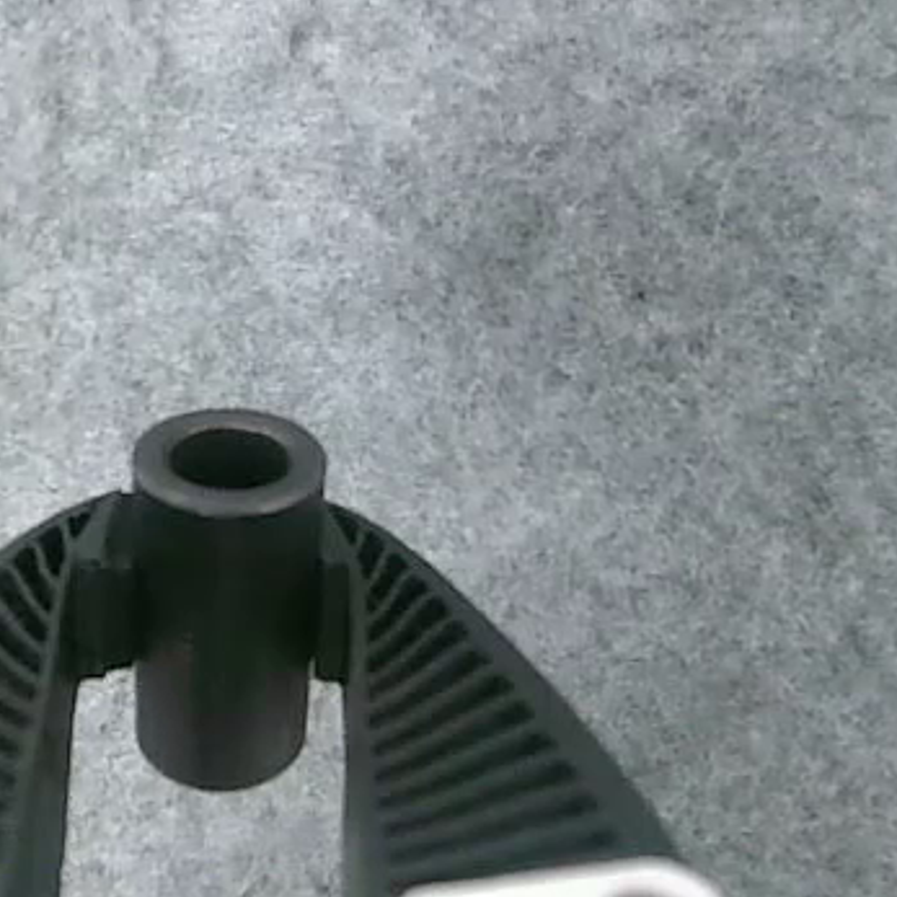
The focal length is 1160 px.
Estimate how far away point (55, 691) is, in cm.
10.1
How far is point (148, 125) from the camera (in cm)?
23.3
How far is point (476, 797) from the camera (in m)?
0.088
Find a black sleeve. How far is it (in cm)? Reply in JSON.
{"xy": [221, 683], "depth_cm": 12.3}
